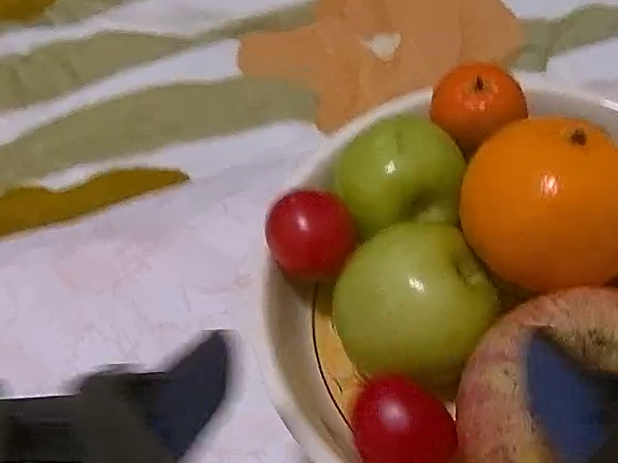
To swap the places of the large orange at pixel (550, 197) and the red fruit at pixel (308, 226), which way in the image must the large orange at pixel (550, 197) move, left or right? -> left
Does a tool sliding straight from the red fruit at pixel (308, 226) to the large orange at pixel (550, 197) move toward the image's right edge? -> yes
